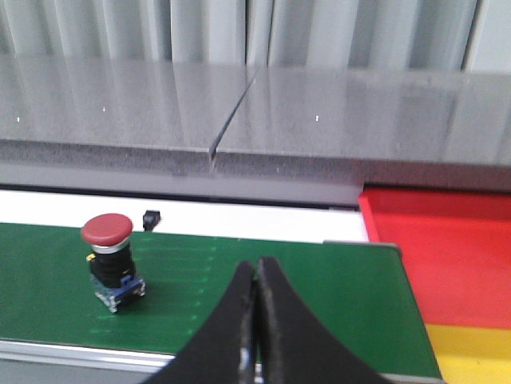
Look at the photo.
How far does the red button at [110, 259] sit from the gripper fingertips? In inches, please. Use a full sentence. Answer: The separation between the fingertips and the red button at [110, 259] measures 8.6 in.
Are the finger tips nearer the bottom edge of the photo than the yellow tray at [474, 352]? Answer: No.
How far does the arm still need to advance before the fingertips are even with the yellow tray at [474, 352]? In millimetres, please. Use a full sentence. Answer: Measured along the approach axis, the fingertips are short of the yellow tray at [474, 352] by 190 mm.
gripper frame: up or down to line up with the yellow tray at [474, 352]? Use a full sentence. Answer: In the end effector's frame, the vertical direction toward the yellow tray at [474, 352] is down.
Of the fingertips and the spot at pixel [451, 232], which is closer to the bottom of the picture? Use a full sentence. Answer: The fingertips are nearer the bottom of the picture than the spot at pixel [451, 232].
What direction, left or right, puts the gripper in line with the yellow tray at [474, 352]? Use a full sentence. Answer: The yellow tray at [474, 352] is positioned to the gripper's right.
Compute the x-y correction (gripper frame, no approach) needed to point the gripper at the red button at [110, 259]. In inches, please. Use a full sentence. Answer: The sideways and vertical offset from the gripper's axis to the red button at [110, 259] is 4.4 in to the left and 3.5 in down.
